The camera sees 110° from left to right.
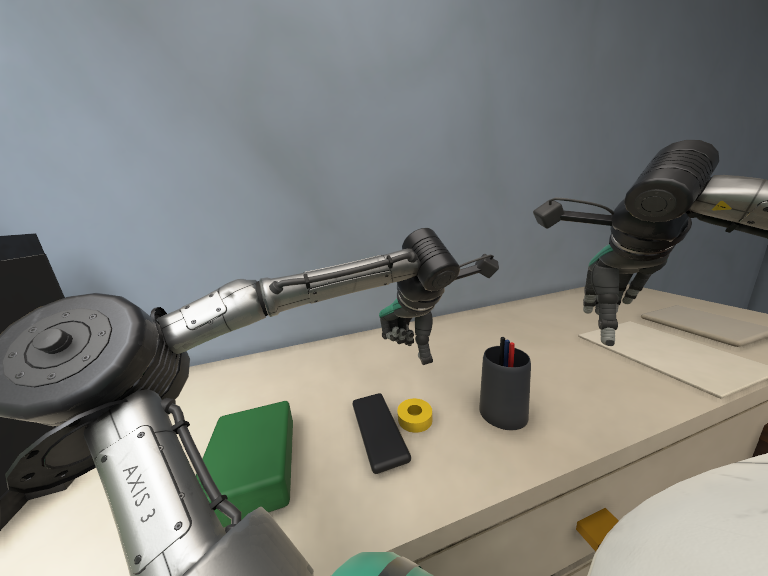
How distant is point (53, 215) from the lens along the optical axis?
2.120 feet

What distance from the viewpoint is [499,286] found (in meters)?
1.096

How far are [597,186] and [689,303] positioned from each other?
1.778ft

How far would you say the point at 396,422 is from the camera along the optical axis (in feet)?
1.798

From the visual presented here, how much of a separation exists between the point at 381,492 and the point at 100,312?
419mm

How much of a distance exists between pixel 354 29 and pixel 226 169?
0.511 meters

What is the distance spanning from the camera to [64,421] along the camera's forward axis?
18.8 cm

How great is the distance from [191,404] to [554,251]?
1.342 metres

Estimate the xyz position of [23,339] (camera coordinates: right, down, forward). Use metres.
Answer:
(-0.250, 0.036, 0.188)

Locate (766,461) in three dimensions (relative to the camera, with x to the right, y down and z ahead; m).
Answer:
(0.104, 0.047, 0.074)

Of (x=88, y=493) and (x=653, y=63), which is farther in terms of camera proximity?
(x=653, y=63)

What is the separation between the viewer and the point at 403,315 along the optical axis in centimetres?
40.8

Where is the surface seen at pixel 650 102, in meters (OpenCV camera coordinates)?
(1.069, -0.744, 1.090)

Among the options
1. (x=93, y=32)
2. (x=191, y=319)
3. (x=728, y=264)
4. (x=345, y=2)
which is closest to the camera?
(x=191, y=319)

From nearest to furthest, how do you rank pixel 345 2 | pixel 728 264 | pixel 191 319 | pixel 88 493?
pixel 191 319 → pixel 88 493 → pixel 345 2 → pixel 728 264

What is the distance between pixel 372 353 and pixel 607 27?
1384 mm

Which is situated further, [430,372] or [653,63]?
[653,63]

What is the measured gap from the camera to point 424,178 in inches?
35.12

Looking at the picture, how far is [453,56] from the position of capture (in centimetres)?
82.4

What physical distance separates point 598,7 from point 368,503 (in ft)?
5.140

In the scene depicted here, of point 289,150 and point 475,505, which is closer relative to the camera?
point 475,505

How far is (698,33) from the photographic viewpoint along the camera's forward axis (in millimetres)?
1075

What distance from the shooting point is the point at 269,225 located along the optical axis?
790mm
